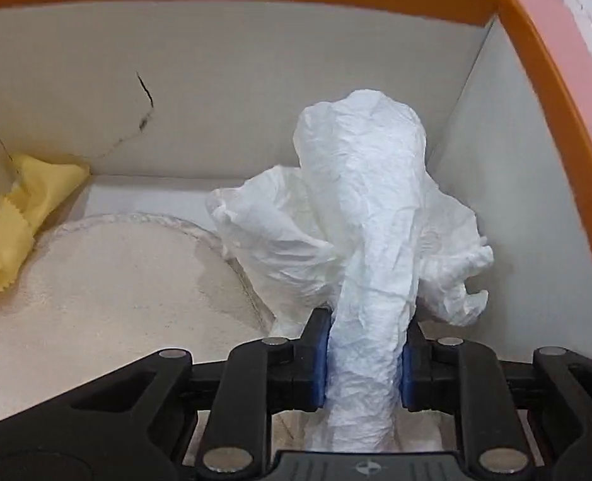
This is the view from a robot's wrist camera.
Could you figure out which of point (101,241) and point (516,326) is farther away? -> point (101,241)
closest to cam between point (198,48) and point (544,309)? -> point (544,309)
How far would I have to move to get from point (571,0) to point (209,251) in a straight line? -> 0.382m
